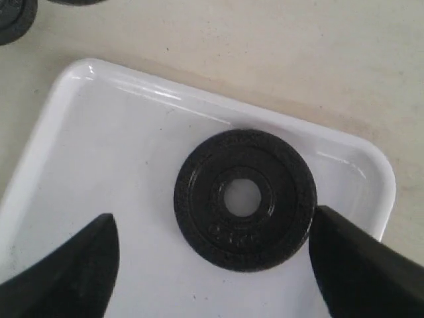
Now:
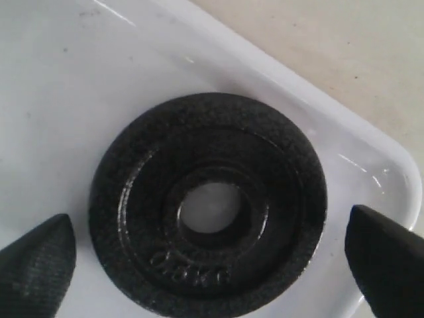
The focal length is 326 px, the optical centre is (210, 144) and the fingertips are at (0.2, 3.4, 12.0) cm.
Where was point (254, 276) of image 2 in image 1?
[274, 237]
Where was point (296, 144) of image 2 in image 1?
[282, 149]
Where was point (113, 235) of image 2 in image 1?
[185, 213]
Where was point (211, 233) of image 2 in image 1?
[245, 215]
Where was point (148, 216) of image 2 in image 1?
[203, 202]
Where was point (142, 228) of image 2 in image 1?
[202, 210]
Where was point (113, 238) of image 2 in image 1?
[186, 215]
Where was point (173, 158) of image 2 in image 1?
[211, 164]
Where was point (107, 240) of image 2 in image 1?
[182, 216]
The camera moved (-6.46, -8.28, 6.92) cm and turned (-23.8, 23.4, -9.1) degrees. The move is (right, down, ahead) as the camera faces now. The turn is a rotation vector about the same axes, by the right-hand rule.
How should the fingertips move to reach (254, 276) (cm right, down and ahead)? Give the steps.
Same point in image 1: (274, 237)
Lens distortion: small
Corrected for the turn = (274, 237) rotated by (23.8, -23.4, 9.1) degrees = (133, 96)
Shift in y = 96 - 276 = -180 px
Pixels from centre = 96 - 144 = -48 px
Depth = (focal length · move down - pixels from centre · move ahead) / shift = (326 · (-8.28) - (-48) · 6.92) / (-180) = (-2699.28 - (-332.16)) / (-180) = -2367.12 / (-180) = 13.2 cm
Right of the camera = (x - centre x) · depth / focal length = (254 - 210) · 13.2 / 326 = 1.8 cm
Down from the camera = (y - centre y) · depth / focal length = (276 - 144) · 13.2 / 326 = 5.3 cm
Offset = (right, down, depth) - fingertips = (1.8, 5.3, 13.2) - (0.2, 3.4, 12.0) = (1.6, 1.9, 1.2) cm
Would closing now pinch that exact spot? no
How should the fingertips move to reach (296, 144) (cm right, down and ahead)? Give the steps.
Same point in image 1: (282, 149)
Lens distortion: small
Corrected for the turn = (282, 149) rotated by (23.8, -23.4, 9.1) degrees = (156, 7)
Shift in x = 156 - 296 = -140 px
Pixels from centre = 156 - 210 = -54 px
Depth = (focal length · move right - pixels from centre · move ahead) / shift = (326 · (-6.46) - (-54) · 6.92) / (-140) = (-2105.96 - (-373.68)) / (-140) = -1732.28 / (-140) = 12.4 cm
Right of the camera = (x - centre x) · depth / focal length = (296 - 210) · 12.4 / 326 = 3.3 cm
Down from the camera = (y - centre y) · depth / focal length = (144 - 144) · 12.4 / 326 = 0.0 cm
Offset = (right, down, depth) - fingertips = (3.3, 0.0, 12.4) - (0.2, 3.4, 12.0) = (3.1, -3.4, 0.4) cm
Would closing now pinch that exact spot? no
